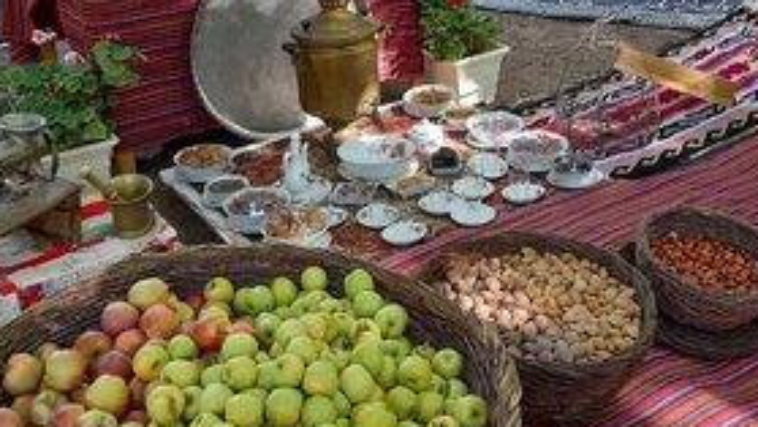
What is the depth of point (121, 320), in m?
2.148
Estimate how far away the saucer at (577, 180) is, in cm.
349.2
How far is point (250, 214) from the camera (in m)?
3.282
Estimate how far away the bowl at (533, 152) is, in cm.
365.0
